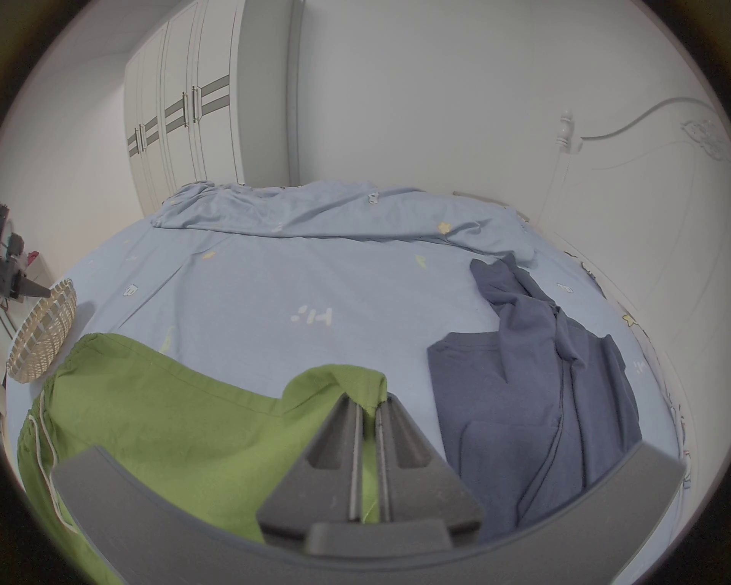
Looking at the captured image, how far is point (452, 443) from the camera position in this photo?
0.431 ft

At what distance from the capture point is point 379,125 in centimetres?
101.0

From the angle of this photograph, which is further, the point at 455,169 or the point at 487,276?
the point at 455,169

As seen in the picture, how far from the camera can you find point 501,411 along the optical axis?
14.3 centimetres

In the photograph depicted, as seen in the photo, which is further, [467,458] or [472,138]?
[472,138]

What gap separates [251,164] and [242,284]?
41.70 inches

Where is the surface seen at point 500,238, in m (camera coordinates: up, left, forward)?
(0.128, -0.318, 0.399)

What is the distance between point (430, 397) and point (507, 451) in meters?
0.086

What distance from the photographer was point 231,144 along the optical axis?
30.66 inches

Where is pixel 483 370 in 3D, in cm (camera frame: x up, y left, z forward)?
(-8.2, -12.4, 18.1)

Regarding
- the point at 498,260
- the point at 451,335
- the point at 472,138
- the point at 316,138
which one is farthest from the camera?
the point at 316,138

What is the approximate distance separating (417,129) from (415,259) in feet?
3.782

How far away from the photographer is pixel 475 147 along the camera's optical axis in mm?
965

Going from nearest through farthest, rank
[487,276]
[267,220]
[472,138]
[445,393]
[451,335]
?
[445,393]
[451,335]
[487,276]
[267,220]
[472,138]

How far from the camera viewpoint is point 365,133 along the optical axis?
105.9cm

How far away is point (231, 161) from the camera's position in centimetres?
84.2

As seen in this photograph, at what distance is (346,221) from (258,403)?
15.15 inches

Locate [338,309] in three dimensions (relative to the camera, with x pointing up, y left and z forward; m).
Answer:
(-0.022, 0.035, 0.252)

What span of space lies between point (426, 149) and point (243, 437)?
145.3 cm

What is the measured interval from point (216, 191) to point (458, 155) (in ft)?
4.413

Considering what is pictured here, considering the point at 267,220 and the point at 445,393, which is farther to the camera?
the point at 267,220

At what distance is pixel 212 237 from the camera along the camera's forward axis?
0.415m

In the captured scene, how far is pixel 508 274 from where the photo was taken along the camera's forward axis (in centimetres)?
31.5
